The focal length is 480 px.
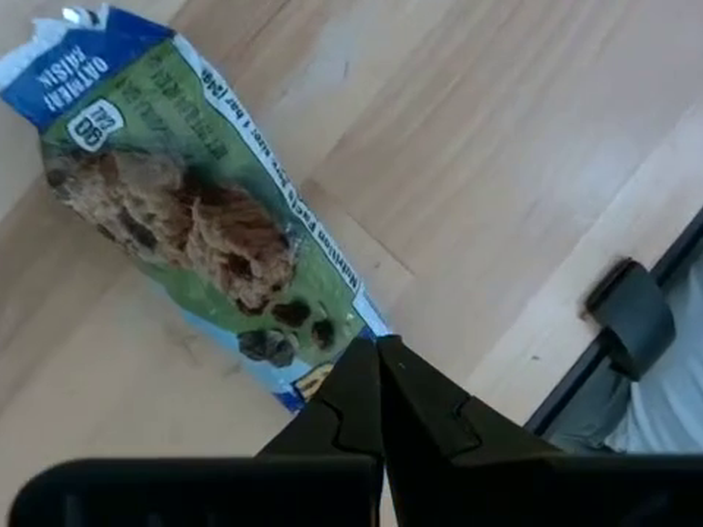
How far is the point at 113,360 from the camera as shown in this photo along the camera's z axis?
117 mm

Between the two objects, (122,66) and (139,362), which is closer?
(122,66)

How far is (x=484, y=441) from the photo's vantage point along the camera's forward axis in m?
0.062

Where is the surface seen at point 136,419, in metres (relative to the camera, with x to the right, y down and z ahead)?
(-0.058, 0.042, 0.125)

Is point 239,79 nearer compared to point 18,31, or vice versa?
point 18,31

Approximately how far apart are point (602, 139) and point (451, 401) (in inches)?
5.12

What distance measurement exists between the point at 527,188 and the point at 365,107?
6.5cm

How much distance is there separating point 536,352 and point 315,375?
10.0cm

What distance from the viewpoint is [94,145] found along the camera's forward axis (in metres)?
0.093

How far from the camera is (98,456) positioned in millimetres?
122

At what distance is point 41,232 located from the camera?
0.101 m

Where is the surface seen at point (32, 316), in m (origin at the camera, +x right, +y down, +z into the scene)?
(-0.074, 0.012, 0.106)

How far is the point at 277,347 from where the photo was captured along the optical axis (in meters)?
0.122

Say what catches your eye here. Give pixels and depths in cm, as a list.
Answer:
- blue-and-green granola bar (177, 207): 10.2 cm

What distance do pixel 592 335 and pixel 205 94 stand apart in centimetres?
17.4

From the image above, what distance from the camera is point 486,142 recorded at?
0.473 feet

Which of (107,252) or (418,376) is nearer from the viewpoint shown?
(418,376)

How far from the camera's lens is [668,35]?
6.38 inches
